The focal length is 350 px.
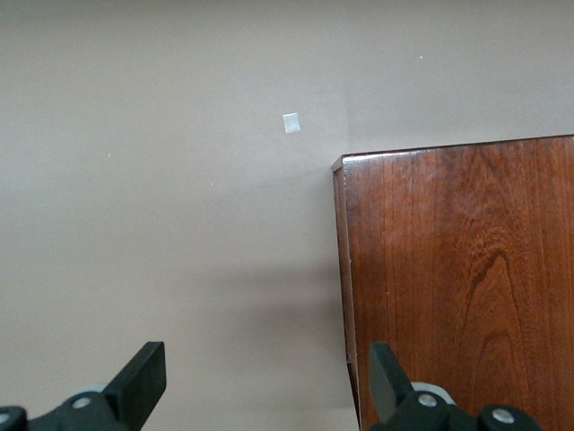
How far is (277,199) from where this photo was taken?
0.577 metres

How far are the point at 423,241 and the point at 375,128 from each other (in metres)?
0.256

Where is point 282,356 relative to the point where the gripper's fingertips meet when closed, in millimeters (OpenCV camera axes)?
(-3, 176, 438)

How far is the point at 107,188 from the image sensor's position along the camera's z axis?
0.590 m

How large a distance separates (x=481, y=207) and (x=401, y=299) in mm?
126

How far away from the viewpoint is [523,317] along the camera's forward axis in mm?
367

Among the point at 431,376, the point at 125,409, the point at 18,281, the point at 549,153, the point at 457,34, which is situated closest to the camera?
the point at 125,409

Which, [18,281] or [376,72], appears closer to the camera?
[376,72]

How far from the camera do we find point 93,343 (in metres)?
0.619

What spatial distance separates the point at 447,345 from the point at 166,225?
0.456 metres

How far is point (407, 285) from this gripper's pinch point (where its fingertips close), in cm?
24.6

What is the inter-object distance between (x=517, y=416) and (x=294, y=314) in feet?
1.693

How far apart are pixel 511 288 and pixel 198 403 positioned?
0.538 meters

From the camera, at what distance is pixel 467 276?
365mm

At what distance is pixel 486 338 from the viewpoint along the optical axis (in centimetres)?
37.1

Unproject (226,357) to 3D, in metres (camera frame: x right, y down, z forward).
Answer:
(-0.111, 0.242, 0.608)

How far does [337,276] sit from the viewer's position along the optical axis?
0.583 metres

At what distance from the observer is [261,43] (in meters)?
0.554

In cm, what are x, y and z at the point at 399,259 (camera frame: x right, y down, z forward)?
(11.6, 4.2, 36.7)

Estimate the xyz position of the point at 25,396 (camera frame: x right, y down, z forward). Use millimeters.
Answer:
(-486, 325, 636)

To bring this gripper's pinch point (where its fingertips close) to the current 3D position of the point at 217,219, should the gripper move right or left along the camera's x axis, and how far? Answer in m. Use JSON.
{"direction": "left", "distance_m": 0.111}

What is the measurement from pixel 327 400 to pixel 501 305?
1.194 feet

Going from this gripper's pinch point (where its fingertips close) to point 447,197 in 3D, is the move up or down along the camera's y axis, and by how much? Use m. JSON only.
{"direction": "up", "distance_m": 0.084}

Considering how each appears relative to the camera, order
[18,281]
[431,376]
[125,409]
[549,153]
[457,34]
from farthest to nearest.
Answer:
[18,281] → [457,34] → [431,376] → [549,153] → [125,409]

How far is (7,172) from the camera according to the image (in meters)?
0.598

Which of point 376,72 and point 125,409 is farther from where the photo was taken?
point 376,72

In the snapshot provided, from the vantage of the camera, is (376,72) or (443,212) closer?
(443,212)
